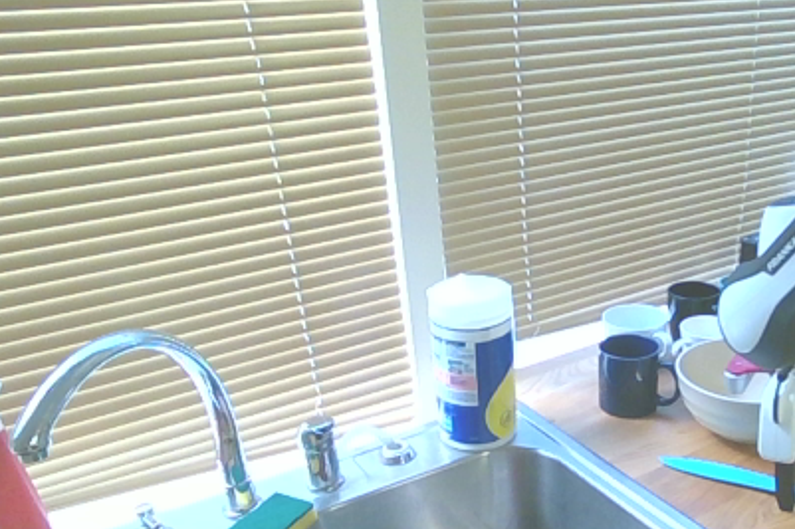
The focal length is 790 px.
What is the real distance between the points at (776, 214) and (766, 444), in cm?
22.9
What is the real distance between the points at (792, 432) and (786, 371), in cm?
6.1
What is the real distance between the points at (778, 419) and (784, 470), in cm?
9.6
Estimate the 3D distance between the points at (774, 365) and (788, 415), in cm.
10.9
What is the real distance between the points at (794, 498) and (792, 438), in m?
0.115
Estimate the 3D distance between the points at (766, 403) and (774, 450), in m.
0.050
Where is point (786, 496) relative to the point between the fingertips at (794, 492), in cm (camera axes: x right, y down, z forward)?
-2.6, -0.5, -4.5
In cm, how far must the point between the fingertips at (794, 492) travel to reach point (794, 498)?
5.3
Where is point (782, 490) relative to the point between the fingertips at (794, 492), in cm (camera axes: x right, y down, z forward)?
-3.1, -1.1, -4.7
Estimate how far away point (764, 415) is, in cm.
79.1
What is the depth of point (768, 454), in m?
0.800
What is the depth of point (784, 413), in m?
0.780
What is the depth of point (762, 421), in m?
0.793
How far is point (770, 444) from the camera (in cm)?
79.5
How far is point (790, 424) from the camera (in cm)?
77.9
